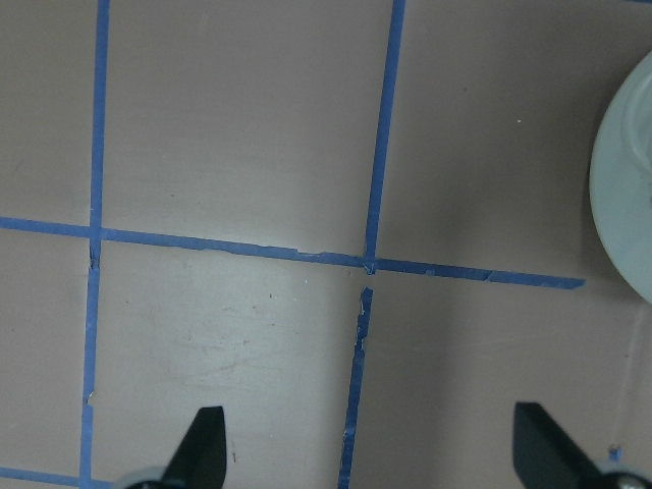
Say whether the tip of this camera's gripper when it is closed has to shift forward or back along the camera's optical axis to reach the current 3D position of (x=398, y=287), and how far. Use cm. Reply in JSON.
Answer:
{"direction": "forward", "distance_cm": 25.1}

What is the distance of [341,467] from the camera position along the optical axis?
1.430 feet

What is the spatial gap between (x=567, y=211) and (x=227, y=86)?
304 millimetres

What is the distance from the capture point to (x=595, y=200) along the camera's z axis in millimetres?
375

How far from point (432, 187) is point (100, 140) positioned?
285 millimetres

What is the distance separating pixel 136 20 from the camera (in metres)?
0.39

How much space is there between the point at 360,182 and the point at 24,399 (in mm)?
368

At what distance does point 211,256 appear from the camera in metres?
0.41

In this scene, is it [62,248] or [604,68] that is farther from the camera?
[62,248]

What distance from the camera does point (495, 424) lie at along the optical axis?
426mm

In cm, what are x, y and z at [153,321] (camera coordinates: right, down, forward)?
(-15.9, 7.0, 42.2)

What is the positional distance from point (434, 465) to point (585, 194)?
27.5 cm

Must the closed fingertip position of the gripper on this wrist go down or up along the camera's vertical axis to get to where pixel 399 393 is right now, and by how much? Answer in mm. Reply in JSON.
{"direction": "down", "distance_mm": 77}

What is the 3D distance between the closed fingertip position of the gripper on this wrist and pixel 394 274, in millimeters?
255

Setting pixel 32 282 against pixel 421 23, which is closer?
pixel 421 23

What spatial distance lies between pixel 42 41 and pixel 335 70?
0.808 ft

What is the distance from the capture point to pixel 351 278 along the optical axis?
41.1 cm

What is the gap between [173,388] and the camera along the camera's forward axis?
430 mm

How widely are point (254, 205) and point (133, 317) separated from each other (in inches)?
5.88

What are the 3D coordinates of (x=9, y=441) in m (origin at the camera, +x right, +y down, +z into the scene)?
(-0.303, 0.187, 0.443)

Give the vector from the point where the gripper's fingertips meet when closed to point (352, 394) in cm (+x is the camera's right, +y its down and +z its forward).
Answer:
(0.8, 7.8, 26.5)

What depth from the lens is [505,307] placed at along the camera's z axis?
411 millimetres

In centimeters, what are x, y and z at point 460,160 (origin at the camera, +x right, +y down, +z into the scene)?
(10.9, -7.0, 39.5)

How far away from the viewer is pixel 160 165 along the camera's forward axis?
1.320 feet

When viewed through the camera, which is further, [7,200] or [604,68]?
[7,200]
